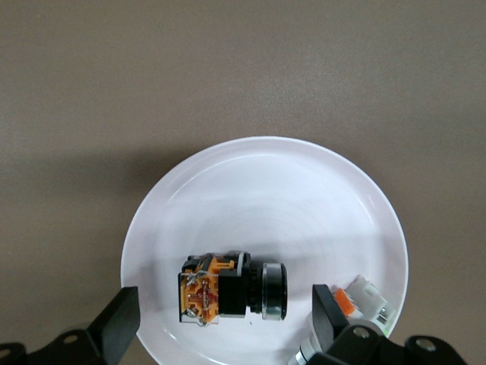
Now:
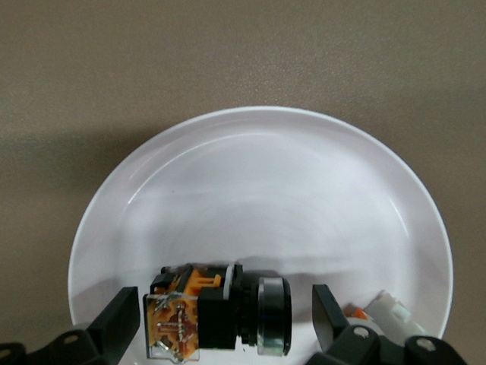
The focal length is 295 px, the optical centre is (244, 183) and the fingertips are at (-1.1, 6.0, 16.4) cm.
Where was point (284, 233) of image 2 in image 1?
[282, 229]
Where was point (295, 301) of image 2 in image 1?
[291, 282]
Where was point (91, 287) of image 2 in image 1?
[137, 270]
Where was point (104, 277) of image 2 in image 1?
[146, 262]
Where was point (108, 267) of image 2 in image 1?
[149, 255]
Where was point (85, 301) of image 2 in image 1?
[132, 281]
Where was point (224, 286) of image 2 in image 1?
[238, 267]
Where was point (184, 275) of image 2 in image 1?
[206, 261]
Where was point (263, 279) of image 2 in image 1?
[266, 264]
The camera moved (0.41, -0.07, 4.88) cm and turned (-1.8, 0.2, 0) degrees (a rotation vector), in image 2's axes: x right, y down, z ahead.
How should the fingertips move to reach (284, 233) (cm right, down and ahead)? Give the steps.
Match in image 1: (282, 229)
Lens distortion: small, but the parallax is too slight for a reliable depth
Depth by eye ~ 15.2 cm
Right of the camera = (x - centre x) * depth / focal length = (284 - 244) * 15.2 / 295 = 2.1 cm
Down from the camera = (y - centre y) * depth / focal length = (233 - 183) * 15.2 / 295 = 2.6 cm
From the fingertips = (right, down, depth) - fingertips = (2.1, 2.6, 15.2) - (-1.1, 6.0, 16.4) = (3.2, -3.4, -1.2) cm
Between the fingers? no
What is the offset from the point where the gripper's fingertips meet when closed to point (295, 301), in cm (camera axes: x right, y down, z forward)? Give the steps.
Match in image 1: (291, 282)
Lens distortion: small
Without the rotation = (291, 282) rotated by (1.8, -0.2, 0) degrees = (289, 272)
Shift in y = 272 - 301 = -29 px
Pixels from centre = 272 - 183 = 89 px
Depth = (focal length * move down - pixels from centre * move ahead) / shift = (295 * (-0.07) - 89 * 4.88) / (-29) = (-20.65 - 434.32) / (-29) = -454.97 / (-29) = 15.7 cm
Right of the camera = (x - centre x) * depth / focal length = (295 - 244) * 15.7 / 295 = 2.7 cm
Down from the camera = (y - centre y) * depth / focal length = (301 - 183) * 15.7 / 295 = 6.3 cm
From the fingertips = (right, down, depth) - fingertips = (2.7, 6.3, 15.7) - (-1.1, 6.0, 16.4) = (3.8, 0.3, -0.7) cm
Between the fingers? maybe
